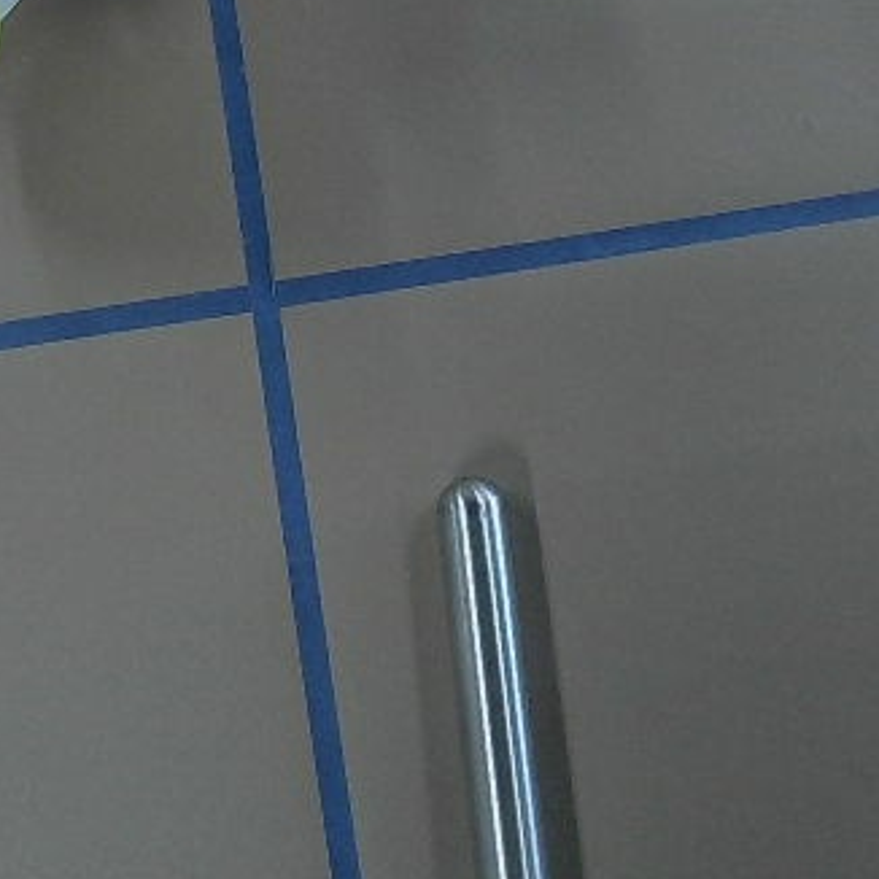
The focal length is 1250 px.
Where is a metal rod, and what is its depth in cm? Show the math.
Pixel: (473, 510)
Opposite edges: (461, 708), (528, 701)
Size in pixels = √((528 - 461)² + (708 - 701)²) = 67 px
True size ≈ 2.3 cm
Distance from the camera = focal length × true size / size in pixels = 1250 × 2.3 / 67 = 42.9 cm
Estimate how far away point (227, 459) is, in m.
0.441
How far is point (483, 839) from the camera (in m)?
0.415
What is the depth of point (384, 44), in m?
0.457
